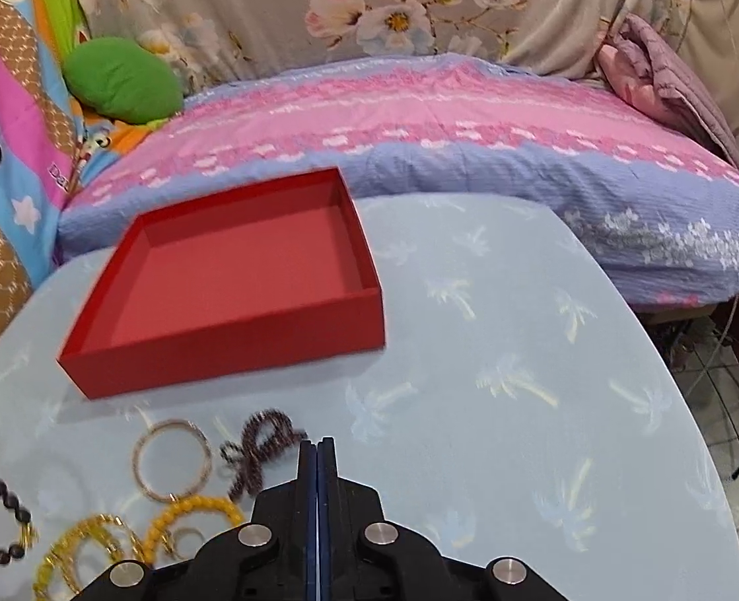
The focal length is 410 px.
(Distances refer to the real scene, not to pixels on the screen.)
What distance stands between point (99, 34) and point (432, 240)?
1.17 m

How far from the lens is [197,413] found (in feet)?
0.83

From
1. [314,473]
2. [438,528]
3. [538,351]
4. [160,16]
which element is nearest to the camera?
[314,473]

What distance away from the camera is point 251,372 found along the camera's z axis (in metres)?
0.28

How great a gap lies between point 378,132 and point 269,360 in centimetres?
43.5

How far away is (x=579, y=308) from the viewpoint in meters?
0.30

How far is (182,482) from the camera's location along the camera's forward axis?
0.21 meters

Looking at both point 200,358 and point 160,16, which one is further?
point 160,16

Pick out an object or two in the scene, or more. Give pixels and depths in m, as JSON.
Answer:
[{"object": "red box", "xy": [230, 288], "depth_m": 0.357}]

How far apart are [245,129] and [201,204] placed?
1.077 ft

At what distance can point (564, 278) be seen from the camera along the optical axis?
0.33 m

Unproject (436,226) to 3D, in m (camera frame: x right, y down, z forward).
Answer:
(0.069, -0.075, 0.409)

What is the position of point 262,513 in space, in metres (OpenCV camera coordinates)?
(-0.024, 0.048, 0.082)

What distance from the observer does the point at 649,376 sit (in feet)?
0.80

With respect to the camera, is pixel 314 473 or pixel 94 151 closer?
pixel 314 473

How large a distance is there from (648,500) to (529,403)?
10.1 cm

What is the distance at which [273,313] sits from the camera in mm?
245

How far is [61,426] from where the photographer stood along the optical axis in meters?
0.25
